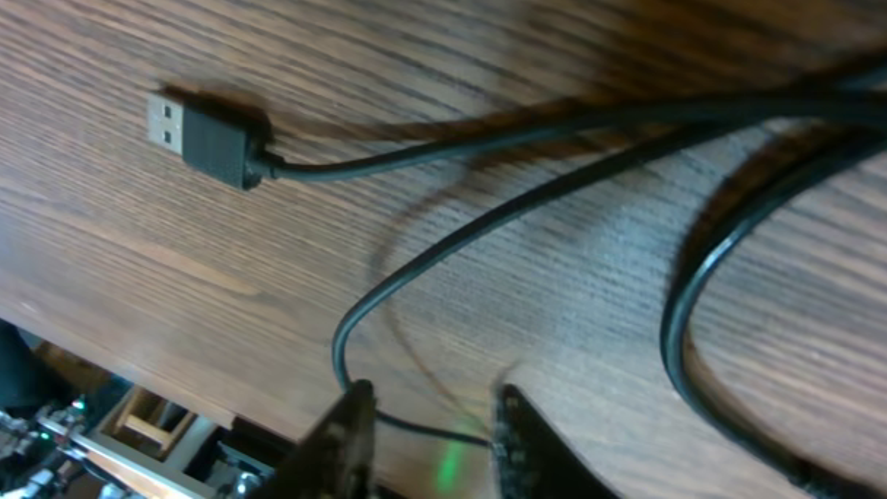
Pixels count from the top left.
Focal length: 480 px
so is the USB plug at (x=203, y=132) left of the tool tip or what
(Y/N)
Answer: Y.
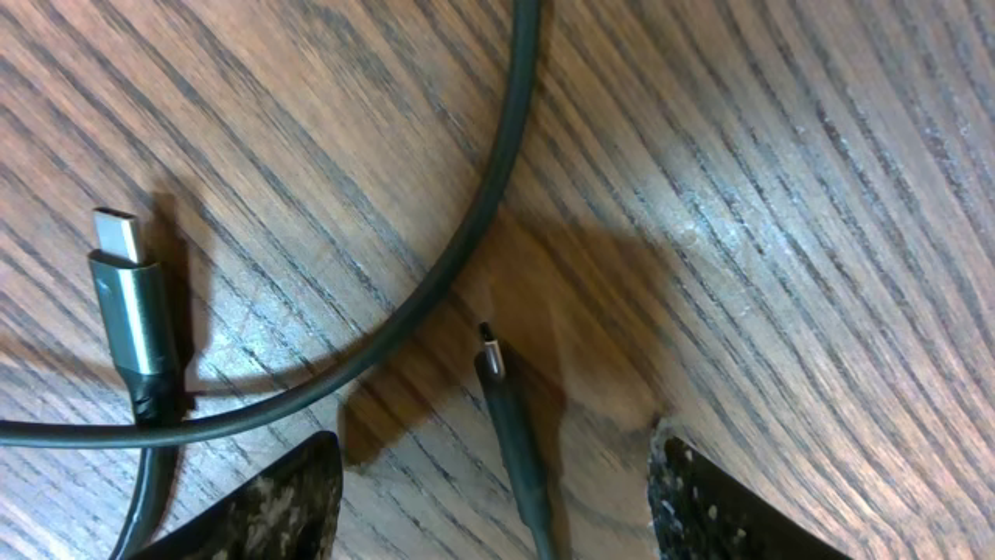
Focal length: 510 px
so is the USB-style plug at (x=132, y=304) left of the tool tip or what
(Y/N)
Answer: Y.
